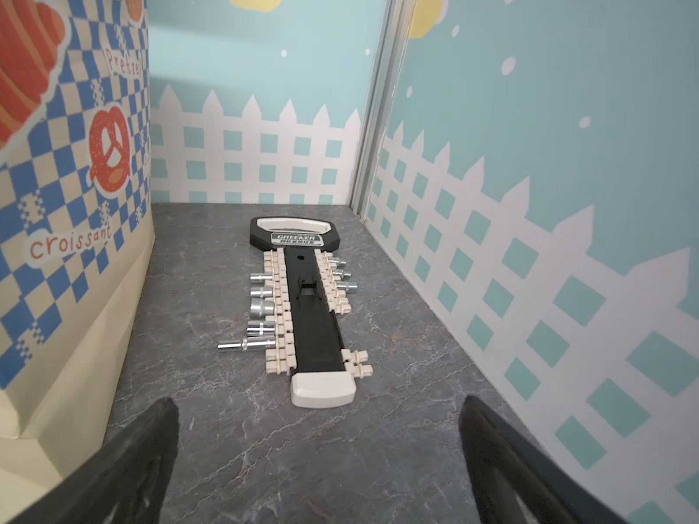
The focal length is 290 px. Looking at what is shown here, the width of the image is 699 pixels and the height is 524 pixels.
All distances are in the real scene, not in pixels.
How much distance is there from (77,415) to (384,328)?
0.254 meters

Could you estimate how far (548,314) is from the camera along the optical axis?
29.6 centimetres

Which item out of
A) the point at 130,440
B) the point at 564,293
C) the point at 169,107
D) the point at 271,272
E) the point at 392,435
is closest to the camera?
the point at 130,440

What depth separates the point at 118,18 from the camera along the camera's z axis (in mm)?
153

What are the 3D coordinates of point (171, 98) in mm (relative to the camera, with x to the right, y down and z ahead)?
(-265, -226, 399)

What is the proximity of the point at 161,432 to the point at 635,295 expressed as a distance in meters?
0.301

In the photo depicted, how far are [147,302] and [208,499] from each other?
182 mm

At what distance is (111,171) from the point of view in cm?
15.9

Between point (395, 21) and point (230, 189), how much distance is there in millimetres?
362

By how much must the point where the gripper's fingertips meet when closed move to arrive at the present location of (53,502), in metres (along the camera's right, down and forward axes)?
(-0.047, -0.002, -0.041)

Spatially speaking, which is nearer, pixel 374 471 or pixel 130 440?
pixel 130 440

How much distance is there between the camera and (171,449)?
0.088 m

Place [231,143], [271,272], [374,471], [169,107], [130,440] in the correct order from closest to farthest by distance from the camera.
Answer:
[130,440], [374,471], [271,272], [169,107], [231,143]

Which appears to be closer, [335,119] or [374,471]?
[374,471]

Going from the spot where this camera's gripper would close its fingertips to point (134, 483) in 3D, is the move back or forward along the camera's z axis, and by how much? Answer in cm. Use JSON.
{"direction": "back", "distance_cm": 2.3}

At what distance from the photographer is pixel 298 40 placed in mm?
428

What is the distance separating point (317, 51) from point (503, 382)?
0.493 m

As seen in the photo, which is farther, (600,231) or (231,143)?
(231,143)

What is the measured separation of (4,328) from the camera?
0.099 m

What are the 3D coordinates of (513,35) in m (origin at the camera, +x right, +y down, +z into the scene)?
(0.162, -0.213, 0.305)

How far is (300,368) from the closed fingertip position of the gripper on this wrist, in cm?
15.4

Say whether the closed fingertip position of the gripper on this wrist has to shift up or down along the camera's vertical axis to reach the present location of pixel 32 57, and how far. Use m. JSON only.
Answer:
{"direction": "up", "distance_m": 0.119}

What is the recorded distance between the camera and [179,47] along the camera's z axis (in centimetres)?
37.4

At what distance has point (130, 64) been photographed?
17.2cm

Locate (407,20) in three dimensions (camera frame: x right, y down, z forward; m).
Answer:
(0.085, -0.343, 0.445)

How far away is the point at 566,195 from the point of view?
0.274m

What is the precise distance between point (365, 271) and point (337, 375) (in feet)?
0.574
